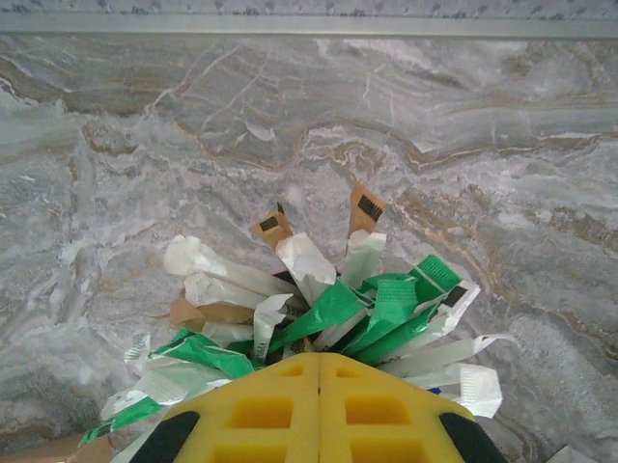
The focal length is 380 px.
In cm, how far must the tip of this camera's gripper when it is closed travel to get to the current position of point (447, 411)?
3.7

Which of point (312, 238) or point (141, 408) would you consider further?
point (312, 238)

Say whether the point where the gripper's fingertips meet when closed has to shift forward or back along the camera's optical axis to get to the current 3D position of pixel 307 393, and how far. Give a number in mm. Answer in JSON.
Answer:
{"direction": "back", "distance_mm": 23}

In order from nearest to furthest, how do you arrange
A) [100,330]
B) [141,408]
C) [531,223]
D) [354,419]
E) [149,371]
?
[354,419] → [149,371] → [141,408] → [100,330] → [531,223]

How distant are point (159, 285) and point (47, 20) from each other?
29.1 cm

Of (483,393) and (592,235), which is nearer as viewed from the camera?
(483,393)

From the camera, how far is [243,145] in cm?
36.3

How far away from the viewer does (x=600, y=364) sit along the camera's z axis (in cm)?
35.5

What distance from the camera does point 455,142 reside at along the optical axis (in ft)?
1.248

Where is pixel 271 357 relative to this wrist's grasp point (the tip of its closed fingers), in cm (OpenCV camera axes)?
(-1.9, 1.9, 7.0)

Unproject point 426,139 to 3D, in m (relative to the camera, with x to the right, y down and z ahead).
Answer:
(0.113, -0.093, 0.379)

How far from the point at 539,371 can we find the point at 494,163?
0.204 metres

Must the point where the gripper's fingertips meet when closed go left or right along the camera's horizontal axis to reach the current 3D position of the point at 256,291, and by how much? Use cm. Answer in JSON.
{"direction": "left", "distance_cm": 2.3}

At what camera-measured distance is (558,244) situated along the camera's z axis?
0.371m

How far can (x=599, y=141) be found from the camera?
0.394 meters

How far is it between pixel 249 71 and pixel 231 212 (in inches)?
5.69

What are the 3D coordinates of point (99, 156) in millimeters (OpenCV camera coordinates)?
(-199, -70, 351)

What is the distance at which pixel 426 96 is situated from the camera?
0.386 m

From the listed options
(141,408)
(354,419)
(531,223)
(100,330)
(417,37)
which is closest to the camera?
(354,419)

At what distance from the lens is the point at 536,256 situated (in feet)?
1.206

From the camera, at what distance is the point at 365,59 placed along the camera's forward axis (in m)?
0.388

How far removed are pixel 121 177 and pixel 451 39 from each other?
14.35 inches

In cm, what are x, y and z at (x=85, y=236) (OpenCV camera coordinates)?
(-20.5, 0.4, 33.8)

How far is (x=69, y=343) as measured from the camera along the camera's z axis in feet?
1.056

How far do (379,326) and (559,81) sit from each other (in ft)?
1.331

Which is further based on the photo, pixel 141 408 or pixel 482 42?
pixel 482 42

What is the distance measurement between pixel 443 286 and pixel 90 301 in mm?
313
